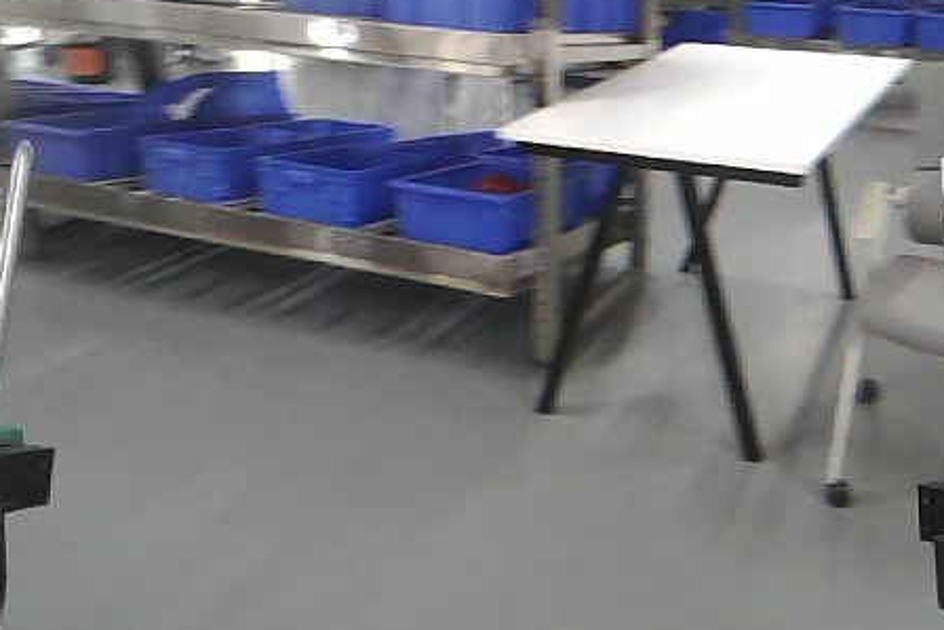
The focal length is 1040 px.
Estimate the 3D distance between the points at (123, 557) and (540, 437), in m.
0.926
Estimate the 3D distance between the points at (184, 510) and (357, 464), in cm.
37.7
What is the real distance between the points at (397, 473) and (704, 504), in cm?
69.6
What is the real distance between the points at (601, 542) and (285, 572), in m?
0.649
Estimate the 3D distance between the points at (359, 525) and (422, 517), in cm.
13.5
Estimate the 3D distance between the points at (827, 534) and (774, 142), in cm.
81.4
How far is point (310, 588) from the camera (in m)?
2.039
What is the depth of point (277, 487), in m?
2.303
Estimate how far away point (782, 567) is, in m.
2.068
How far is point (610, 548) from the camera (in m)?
2.133
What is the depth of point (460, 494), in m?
2.247
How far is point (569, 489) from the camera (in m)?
2.309
